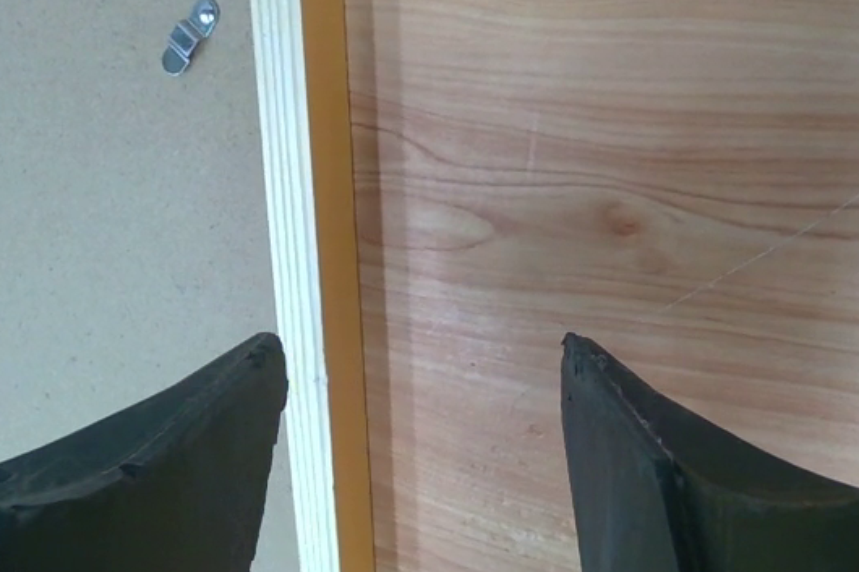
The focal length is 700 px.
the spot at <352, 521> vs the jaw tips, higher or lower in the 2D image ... Lower
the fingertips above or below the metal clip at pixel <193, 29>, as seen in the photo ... Below
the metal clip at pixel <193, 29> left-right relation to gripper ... Left
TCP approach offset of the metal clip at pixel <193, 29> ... 3.4 in
